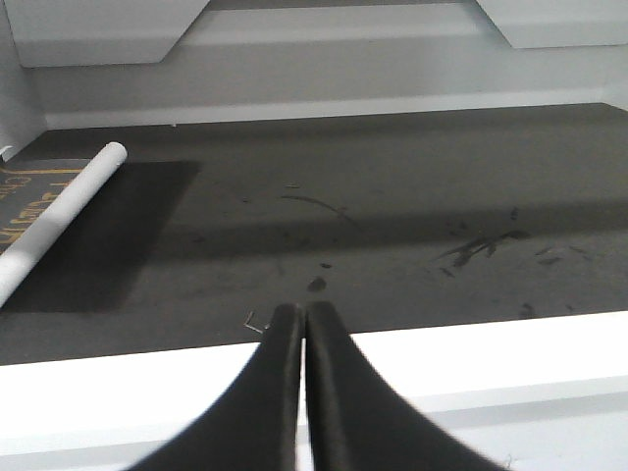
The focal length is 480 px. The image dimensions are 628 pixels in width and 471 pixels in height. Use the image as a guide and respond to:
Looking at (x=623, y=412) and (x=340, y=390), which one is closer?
(x=340, y=390)

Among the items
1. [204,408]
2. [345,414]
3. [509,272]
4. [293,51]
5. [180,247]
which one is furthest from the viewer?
[293,51]

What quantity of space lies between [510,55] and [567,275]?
68.7 centimetres

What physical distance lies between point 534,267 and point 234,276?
0.306 metres

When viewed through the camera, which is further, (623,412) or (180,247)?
(180,247)

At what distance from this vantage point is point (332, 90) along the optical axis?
1.017 meters

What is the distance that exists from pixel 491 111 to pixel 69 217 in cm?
85.1

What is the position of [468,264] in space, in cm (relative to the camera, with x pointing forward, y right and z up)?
(50.4, 17.3, -5.1)

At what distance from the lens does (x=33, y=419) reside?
0.324 m

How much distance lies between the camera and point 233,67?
3.197 ft

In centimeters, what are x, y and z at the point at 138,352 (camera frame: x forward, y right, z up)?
(39.7, -13.2, -11.2)

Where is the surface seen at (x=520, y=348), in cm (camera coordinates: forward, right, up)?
(37.1, 16.7, -10.2)

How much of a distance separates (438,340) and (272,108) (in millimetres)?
738

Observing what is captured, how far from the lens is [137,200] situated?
2.191ft

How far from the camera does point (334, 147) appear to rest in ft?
2.805

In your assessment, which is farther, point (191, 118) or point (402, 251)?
point (191, 118)

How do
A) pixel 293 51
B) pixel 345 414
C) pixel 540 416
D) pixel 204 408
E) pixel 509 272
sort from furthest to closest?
pixel 293 51
pixel 509 272
pixel 540 416
pixel 204 408
pixel 345 414

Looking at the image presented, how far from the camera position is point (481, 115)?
3.334ft

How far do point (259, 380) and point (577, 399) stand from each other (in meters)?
0.380

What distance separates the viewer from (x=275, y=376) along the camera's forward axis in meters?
0.083

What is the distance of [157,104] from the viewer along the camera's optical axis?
994mm

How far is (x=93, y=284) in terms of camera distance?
0.486 meters

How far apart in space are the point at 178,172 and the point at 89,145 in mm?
239
